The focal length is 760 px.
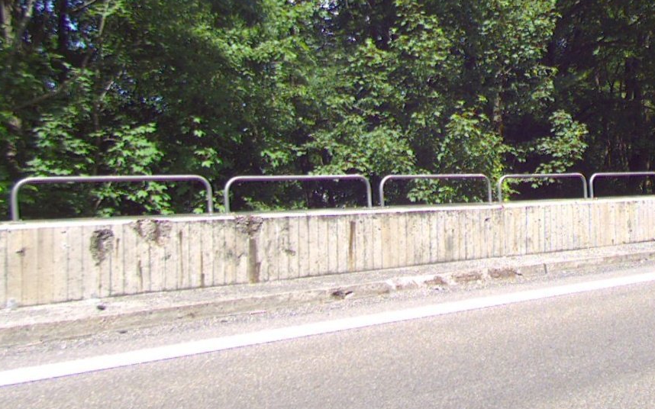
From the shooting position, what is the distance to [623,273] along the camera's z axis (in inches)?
365

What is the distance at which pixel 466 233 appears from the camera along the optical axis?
976cm

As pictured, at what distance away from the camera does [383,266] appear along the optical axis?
9.04 meters

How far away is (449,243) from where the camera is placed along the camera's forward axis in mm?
9640

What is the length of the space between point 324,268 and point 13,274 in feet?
10.4

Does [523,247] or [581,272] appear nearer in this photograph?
[581,272]

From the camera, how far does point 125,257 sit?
7454mm

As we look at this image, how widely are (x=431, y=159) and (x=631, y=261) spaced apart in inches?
344

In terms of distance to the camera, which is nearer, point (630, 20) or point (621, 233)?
point (621, 233)

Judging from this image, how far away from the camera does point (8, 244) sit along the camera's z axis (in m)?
6.90

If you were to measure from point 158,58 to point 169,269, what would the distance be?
28.0ft

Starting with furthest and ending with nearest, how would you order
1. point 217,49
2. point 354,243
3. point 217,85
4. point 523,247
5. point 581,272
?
point 217,49 → point 217,85 → point 523,247 → point 581,272 → point 354,243

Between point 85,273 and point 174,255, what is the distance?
85 cm

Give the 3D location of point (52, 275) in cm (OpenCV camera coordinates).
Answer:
(-242, 60, 711)

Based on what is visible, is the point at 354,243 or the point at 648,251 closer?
the point at 354,243

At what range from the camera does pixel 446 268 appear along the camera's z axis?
890 cm

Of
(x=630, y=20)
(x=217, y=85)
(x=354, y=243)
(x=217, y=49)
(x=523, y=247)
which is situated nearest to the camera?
(x=354, y=243)

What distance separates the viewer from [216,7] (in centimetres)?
1221

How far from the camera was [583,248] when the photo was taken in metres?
10.7

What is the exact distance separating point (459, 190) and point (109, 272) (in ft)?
32.8

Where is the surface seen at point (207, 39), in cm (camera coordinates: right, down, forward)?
(-239, -324, 1554)

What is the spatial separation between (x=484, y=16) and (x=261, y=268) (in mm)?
11747

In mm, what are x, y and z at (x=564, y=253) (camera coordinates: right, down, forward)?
(3273, 655, 10227)
